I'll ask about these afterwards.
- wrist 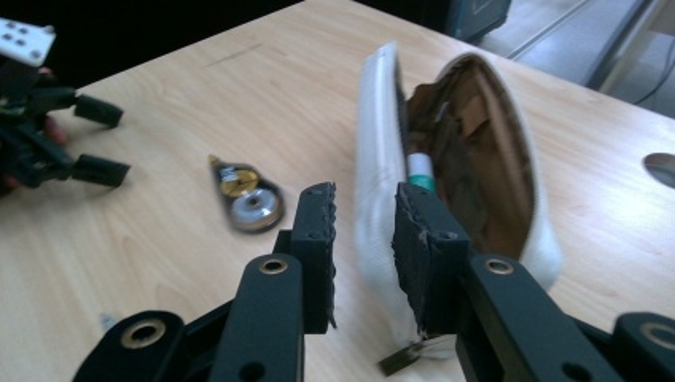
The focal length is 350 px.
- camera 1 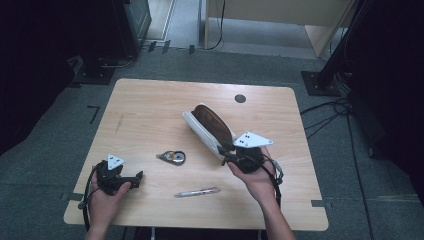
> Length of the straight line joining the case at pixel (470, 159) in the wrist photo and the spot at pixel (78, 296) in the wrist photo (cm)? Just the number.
29.4
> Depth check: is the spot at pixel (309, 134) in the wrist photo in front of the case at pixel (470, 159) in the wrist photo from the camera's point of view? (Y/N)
N.
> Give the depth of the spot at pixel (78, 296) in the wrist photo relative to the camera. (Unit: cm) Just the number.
24.7
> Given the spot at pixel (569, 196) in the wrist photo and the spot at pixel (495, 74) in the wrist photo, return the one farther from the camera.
spot at pixel (569, 196) in the wrist photo
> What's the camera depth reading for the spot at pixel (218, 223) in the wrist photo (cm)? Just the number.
28.5
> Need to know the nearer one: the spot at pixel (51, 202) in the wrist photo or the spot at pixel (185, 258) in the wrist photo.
spot at pixel (185, 258) in the wrist photo
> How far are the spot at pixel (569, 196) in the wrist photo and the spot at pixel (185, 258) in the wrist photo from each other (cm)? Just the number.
32.0
